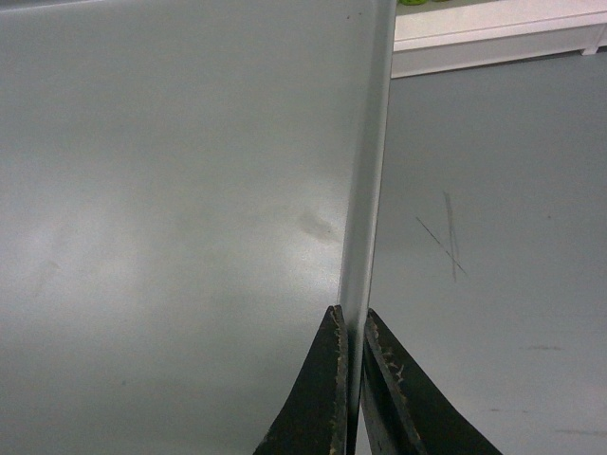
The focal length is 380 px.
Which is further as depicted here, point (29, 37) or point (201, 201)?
point (29, 37)

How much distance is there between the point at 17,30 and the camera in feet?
0.627

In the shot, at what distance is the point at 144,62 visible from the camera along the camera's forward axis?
163 millimetres

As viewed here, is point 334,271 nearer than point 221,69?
Yes

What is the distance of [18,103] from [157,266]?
4.74 inches

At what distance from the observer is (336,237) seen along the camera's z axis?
119 millimetres

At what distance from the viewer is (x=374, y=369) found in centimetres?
7.7

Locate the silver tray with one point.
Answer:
(172, 209)

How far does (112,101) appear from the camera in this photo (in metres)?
0.157

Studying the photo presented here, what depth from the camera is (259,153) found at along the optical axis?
0.427ft

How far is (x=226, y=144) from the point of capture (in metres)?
0.135

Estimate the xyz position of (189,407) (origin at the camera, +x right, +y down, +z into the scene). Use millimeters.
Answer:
(-36, 51, 111)

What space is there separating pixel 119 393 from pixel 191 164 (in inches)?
3.05

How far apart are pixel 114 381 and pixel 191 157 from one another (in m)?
0.077

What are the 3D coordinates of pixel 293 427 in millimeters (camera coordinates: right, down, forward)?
(-3, 32, 62)

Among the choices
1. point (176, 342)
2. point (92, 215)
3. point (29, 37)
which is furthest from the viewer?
point (29, 37)

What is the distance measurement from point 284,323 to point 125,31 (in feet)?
0.502

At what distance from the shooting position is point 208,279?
0.117 meters
